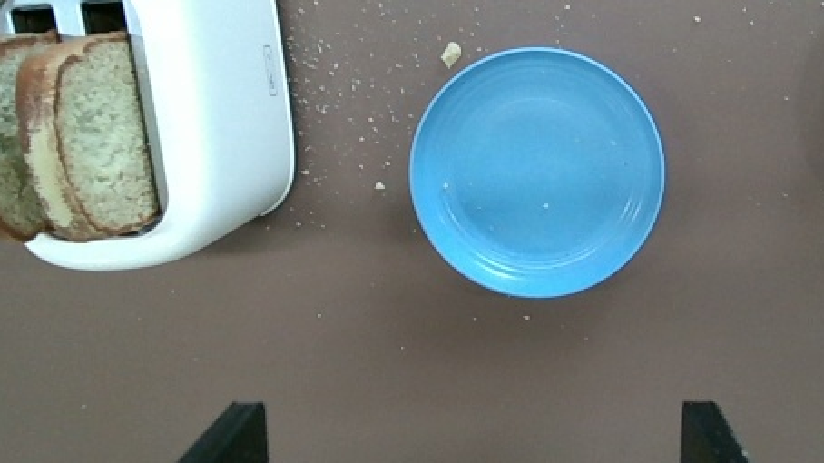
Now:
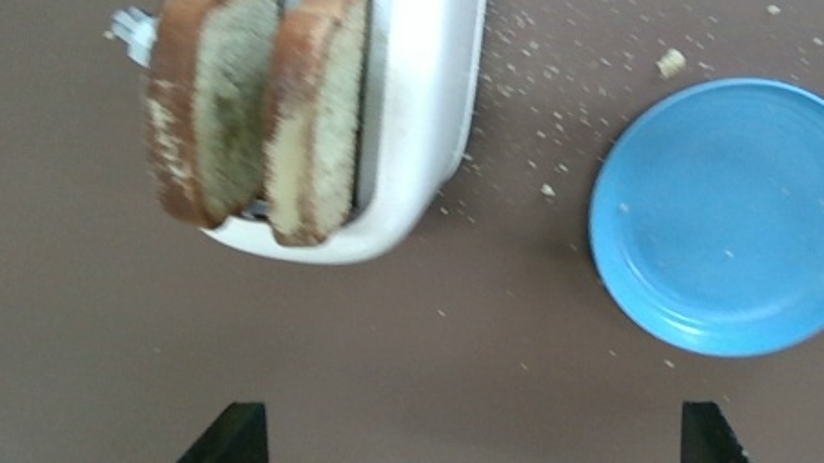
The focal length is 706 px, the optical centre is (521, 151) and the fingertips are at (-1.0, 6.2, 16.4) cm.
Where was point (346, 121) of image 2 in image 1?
[126, 140]
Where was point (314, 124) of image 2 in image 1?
[67, 135]
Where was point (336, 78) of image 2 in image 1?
[94, 103]
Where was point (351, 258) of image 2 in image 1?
[167, 256]
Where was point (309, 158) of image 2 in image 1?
[63, 161]
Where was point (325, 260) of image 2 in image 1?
[145, 261]
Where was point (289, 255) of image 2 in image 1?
[101, 258]
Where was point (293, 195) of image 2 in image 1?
[58, 192]
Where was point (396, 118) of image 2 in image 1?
[171, 131]
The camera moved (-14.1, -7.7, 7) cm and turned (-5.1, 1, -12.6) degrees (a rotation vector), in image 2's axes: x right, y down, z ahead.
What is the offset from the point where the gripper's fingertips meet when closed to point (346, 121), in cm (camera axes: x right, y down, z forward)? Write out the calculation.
Match in image 1: (126, 140)
Lens distortion: small
With the camera's turn undone = (126, 140) rotated by (5.1, -1, 12.6) degrees = (124, -12)
Shift in x = 124 - 346 = -222 px
Pixels from centre = 124 - 521 = -397 px
Depth = (focal length * move right - pixels from centre * move ahead) / shift = (706 * (-14.1) - (-397) * 7) / (-222) = (-9954.6 - (-2779)) / (-222) = -7175.6 / (-222) = 32.3 cm
Right of the camera = (x - centre x) * depth / focal length = (346 - 521) * 32.3 / 706 = -8.0 cm
Down from the camera = (y - centre y) * depth / focal length = (121 - 151) * 32.3 / 706 = -1.4 cm
Offset = (right, down, depth) - fingertips = (-8.0, -1.4, 32.3) - (-1.0, 6.2, 16.4) = (-7.0, -7.6, 15.9) cm
Between the fingers? no
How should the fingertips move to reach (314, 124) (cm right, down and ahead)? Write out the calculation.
Match in image 1: (67, 135)
Lens distortion: small
With the camera's turn undone = (67, 135) rotated by (5.1, -1, 12.6) degrees = (65, -31)
Shift in x = 65 - 314 = -249 px
Pixels from centre = 65 - 521 = -456 px
Depth = (focal length * move right - pixels from centre * move ahead) / shift = (706 * (-14.1) - (-456) * 7) / (-249) = (-9954.6 - (-3192)) / (-249) = -6762.6 / (-249) = 27.2 cm
Right of the camera = (x - centre x) * depth / focal length = (314 - 521) * 27.2 / 706 = -8.0 cm
Down from the camera = (y - centre y) * depth / focal length = (124 - 151) * 27.2 / 706 = -1.0 cm
Offset = (right, down, depth) - fingertips = (-8.0, -1.0, 27.2) - (-1.0, 6.2, 16.4) = (-7.0, -7.2, 10.8) cm
Between the fingers? no
